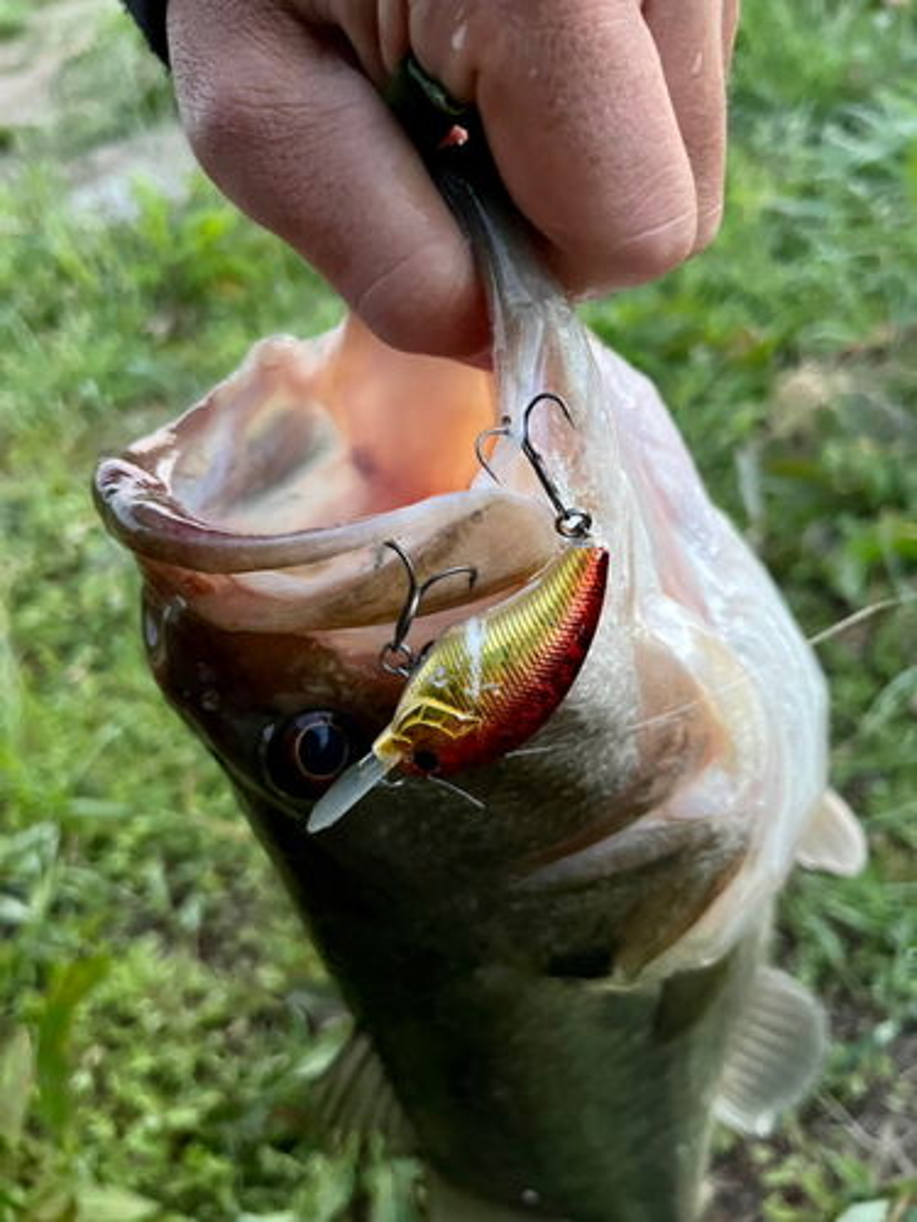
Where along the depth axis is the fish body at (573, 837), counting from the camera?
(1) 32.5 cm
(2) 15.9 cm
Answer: (1)
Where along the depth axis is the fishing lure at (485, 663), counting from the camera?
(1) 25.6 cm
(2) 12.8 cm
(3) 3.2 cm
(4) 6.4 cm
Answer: (1)
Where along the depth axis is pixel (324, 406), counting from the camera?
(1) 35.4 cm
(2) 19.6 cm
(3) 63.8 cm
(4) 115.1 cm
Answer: (1)
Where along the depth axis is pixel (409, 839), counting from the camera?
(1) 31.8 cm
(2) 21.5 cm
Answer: (1)
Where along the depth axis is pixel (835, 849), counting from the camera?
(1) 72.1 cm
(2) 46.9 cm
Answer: (2)
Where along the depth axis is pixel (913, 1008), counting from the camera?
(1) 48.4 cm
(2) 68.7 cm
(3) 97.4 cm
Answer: (1)
